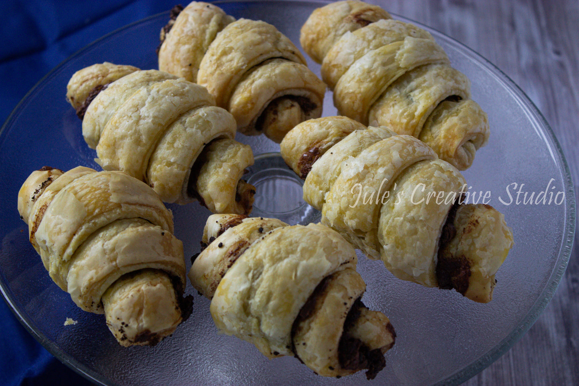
How big is the depth gap between the spot at (x=285, y=190) and the baked croissant @ (x=399, y=203)?
11 cm more distance.
depth of the spot at (x=172, y=52)
Approximately 44 cm.
How far back from the lens is the spot at (x=412, y=298)?
Estimated at 39 cm.
What is the true 3D distance from the spot at (x=72, y=154) to the baked croissant @ (x=399, y=203)?
About 20 cm apart.
Less than 80 cm from the camera: is that where the spot at (x=72, y=154) is?
yes
